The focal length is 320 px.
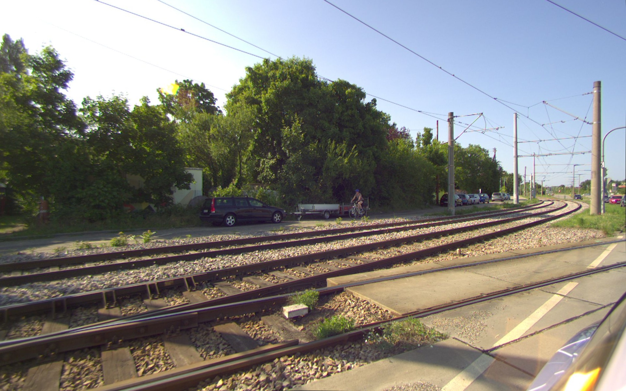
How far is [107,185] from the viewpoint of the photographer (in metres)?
15.3

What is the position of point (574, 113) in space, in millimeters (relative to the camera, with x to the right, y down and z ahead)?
(15523, -4401, 18924)

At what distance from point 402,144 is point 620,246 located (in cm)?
2583

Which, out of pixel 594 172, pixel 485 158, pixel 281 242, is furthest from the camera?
pixel 485 158

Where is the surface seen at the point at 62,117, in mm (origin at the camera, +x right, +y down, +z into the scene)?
(-11652, -3379, 15282)

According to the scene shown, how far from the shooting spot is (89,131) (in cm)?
1782

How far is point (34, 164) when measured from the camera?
15.3 meters

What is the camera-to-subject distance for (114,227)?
14.5 meters

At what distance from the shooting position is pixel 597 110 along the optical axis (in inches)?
713

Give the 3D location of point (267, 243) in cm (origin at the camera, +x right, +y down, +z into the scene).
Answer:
(-136, 163, 1066)

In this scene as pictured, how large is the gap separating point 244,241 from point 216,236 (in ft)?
8.27

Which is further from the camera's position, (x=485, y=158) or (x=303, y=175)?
(x=485, y=158)

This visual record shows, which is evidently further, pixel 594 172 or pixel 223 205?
pixel 594 172

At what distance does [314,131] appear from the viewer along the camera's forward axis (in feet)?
79.4

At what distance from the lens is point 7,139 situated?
1398 cm

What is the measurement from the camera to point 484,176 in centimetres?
7317

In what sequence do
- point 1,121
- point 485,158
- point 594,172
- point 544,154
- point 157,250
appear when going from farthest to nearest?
point 485,158, point 544,154, point 594,172, point 1,121, point 157,250

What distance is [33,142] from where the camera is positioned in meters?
14.4

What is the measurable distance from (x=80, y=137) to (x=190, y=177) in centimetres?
527

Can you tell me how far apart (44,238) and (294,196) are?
538 inches

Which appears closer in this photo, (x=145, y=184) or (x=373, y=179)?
(x=145, y=184)

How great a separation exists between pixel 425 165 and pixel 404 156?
2366 mm

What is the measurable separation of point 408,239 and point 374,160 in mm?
19652
